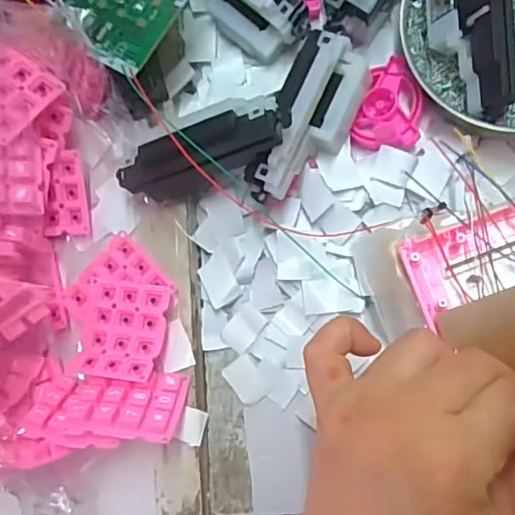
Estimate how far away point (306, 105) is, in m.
0.290
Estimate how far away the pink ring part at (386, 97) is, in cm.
32.2
